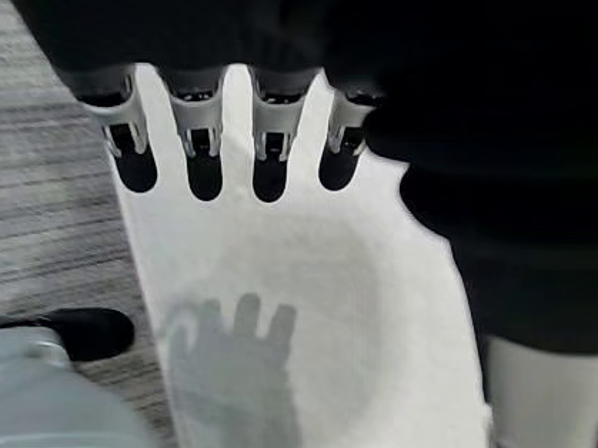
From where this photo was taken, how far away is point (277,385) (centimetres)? 24.7 centimetres
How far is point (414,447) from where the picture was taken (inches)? 9.9 inches
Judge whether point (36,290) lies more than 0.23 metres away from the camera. yes
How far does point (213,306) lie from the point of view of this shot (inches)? 9.6 inches
